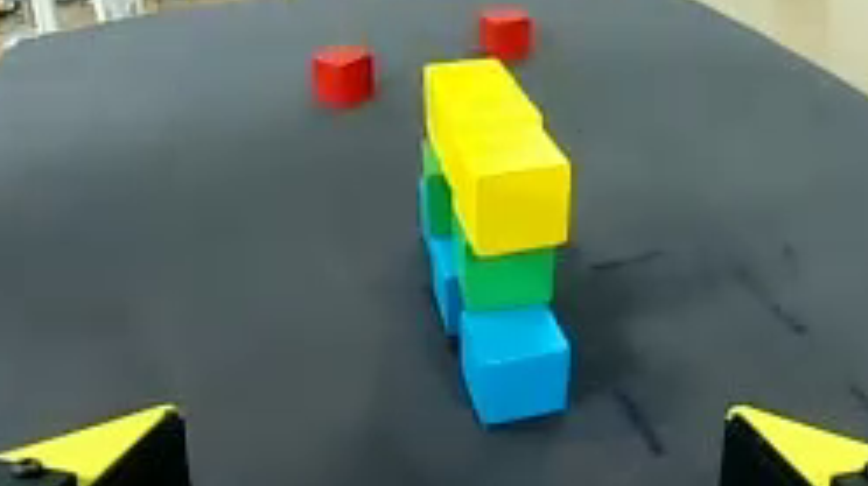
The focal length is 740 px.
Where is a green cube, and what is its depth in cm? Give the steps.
Position in the image: (495, 281)
Edge pixels: (463, 276), (554, 276)
Span in pixels = 554 - 463 = 91 px
Physical span: about 3.1 cm
Distance from the camera = focal length * physical span / span in pixels = 740 * 3.1 / 91 = 25.2 cm
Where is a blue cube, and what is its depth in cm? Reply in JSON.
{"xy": [516, 358], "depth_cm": 23.0}
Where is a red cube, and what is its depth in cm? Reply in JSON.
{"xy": [509, 29], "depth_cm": 54.5}
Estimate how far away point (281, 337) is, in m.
0.281
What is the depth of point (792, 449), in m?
0.088
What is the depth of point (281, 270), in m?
0.320
